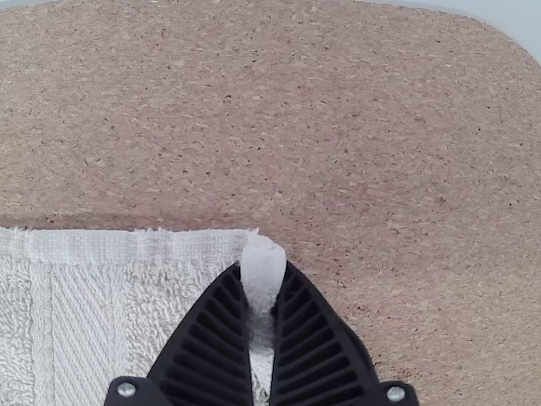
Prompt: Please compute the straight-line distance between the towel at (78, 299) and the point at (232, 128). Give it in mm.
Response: 60 millimetres

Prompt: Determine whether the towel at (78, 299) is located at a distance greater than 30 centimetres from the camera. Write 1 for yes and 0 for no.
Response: 0

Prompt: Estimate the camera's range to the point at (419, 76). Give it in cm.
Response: 13.4 centimetres

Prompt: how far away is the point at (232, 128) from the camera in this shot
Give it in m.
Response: 0.131 metres

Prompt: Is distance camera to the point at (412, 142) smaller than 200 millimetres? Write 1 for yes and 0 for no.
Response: 1

